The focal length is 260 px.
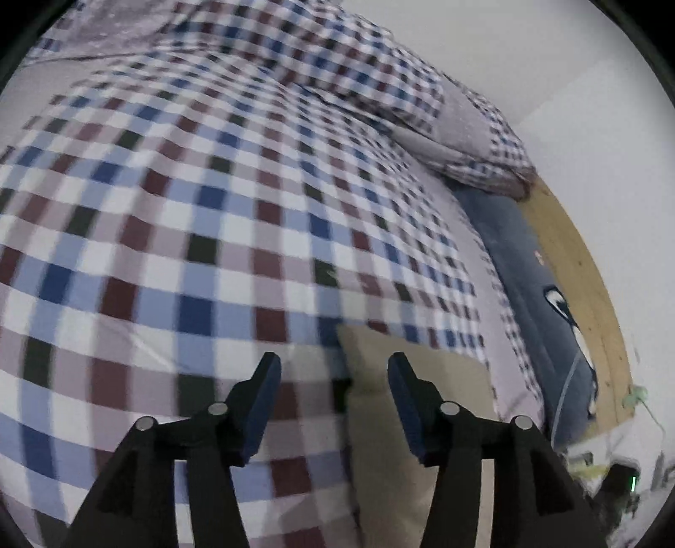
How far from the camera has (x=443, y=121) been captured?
52.3 centimetres

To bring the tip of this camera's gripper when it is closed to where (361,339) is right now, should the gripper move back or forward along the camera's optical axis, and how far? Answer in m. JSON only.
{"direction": "forward", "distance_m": 0.057}

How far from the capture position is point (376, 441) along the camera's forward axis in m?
0.153

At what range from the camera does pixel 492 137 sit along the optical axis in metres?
0.600

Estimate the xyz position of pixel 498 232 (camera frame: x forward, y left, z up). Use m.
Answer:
(0.751, -0.573, 0.204)

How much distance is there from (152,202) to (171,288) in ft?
0.235

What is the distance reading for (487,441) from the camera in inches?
2.45

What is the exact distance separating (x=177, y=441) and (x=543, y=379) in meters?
0.811

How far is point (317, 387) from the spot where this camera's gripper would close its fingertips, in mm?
46

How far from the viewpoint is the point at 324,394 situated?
0.166m

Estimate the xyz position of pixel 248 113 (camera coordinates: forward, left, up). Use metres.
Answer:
(0.265, 0.109, 0.231)

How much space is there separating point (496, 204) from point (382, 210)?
2.452ft

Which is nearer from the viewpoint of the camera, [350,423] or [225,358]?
[225,358]

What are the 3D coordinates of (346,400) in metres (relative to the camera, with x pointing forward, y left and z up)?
(0.170, -0.010, -0.076)

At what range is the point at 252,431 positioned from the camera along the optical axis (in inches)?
2.92

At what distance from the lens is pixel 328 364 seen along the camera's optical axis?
0.588 ft

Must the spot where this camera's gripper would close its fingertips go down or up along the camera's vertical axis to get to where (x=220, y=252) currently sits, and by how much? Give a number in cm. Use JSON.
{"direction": "up", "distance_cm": 6.2}

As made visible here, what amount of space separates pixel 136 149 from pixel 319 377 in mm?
241

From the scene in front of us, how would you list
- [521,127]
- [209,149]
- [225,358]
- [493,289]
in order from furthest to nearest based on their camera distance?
1. [521,127]
2. [493,289]
3. [209,149]
4. [225,358]

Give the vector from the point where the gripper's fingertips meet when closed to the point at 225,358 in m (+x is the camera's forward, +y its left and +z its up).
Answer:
(0.007, 0.062, -0.004)

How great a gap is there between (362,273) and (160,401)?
0.196 metres

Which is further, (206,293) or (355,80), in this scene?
(355,80)

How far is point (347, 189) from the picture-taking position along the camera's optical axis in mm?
310

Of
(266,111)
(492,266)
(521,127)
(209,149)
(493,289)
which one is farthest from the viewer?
(521,127)

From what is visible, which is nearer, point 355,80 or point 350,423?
point 350,423

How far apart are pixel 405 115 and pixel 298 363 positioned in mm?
579

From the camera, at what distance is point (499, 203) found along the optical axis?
31.15 inches
